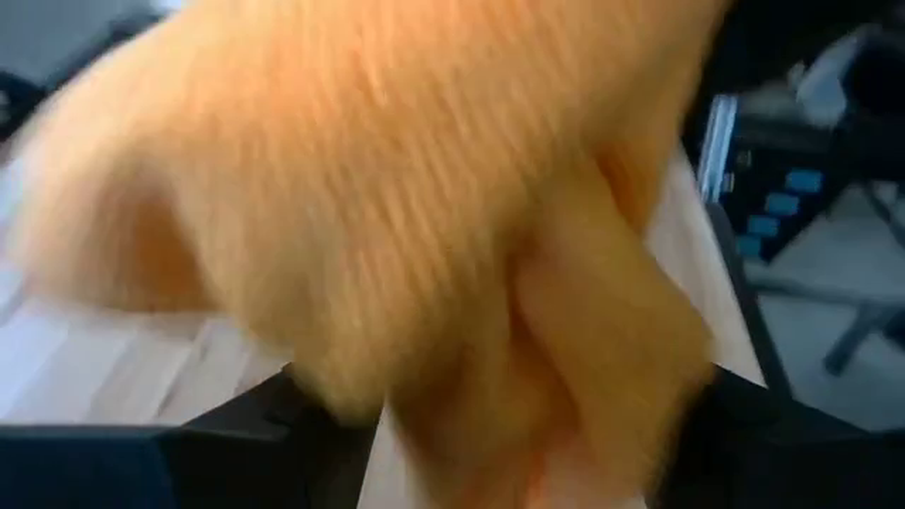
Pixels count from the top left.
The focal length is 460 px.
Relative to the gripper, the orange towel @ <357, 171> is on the left.
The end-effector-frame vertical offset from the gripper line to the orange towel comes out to four centimetres up.
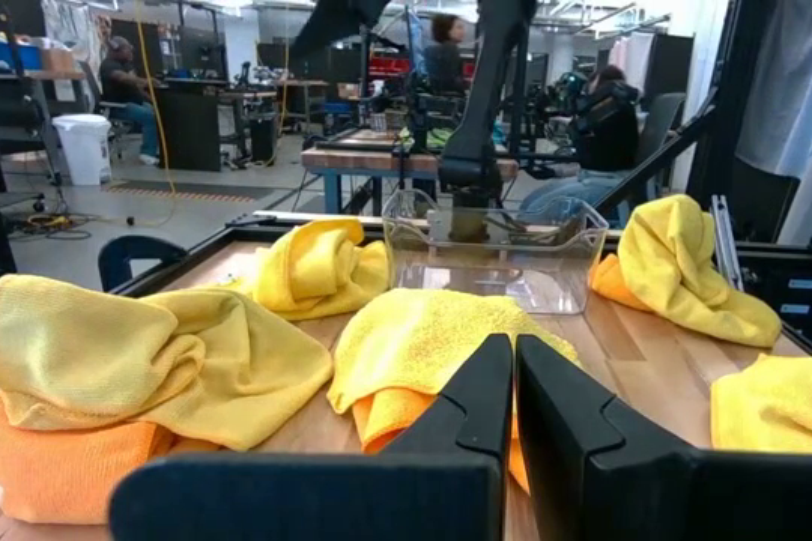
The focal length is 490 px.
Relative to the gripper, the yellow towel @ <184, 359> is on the left.
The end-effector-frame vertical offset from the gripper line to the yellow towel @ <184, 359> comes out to eleven centimetres down.
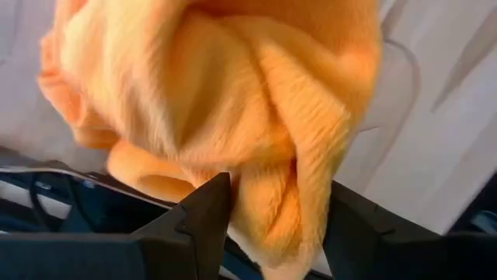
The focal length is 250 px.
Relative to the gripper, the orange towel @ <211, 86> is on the left.
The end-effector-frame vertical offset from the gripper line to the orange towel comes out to four centimetres up.
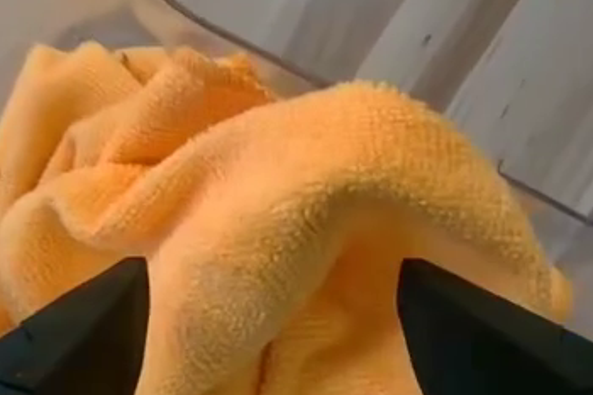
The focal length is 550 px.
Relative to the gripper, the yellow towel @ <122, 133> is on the left.
